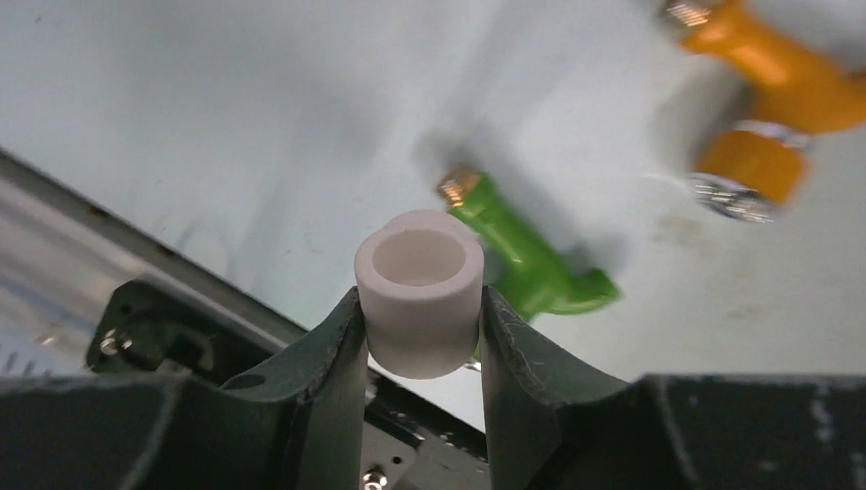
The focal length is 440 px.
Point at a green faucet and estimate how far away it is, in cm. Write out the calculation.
Position in the image: (531, 271)
Edge pixels: (437, 190), (585, 313)
Apparent size = sqrt((585 - 437)^2 + (313 - 190)^2) = 192 px
Real size: about 9.7 cm
Depth = focal length * real size / apparent size = 440 * 9.7 / 192 = 22.2 cm
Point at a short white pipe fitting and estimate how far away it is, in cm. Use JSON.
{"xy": [419, 291], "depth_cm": 10.6}
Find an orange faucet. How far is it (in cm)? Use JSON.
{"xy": [776, 92], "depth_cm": 18.0}
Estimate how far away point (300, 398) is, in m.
0.062
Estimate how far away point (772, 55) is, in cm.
17.5
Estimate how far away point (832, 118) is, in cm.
18.1
